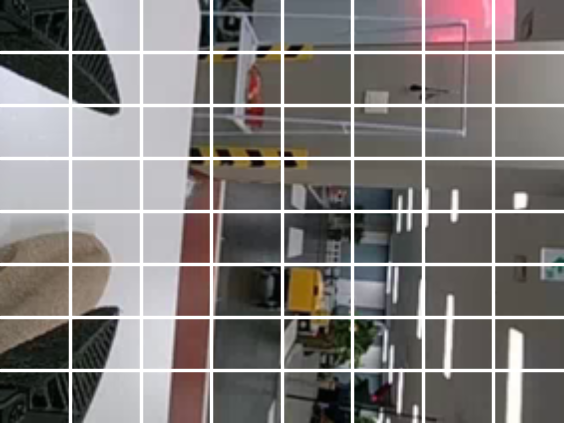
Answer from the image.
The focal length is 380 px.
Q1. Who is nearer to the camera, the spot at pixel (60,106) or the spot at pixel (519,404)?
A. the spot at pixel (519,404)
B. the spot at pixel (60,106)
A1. B. the spot at pixel (60,106)

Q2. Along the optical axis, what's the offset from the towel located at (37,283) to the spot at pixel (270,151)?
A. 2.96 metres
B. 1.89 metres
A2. B. 1.89 metres

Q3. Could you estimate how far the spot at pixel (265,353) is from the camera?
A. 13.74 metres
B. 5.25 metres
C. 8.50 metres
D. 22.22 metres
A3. B. 5.25 metres

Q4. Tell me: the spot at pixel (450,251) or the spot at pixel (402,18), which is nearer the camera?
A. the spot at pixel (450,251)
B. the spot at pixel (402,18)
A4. B. the spot at pixel (402,18)

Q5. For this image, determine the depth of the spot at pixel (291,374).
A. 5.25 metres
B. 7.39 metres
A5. B. 7.39 metres

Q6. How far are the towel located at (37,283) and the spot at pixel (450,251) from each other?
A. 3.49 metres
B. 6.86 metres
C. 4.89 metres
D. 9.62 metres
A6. B. 6.86 metres

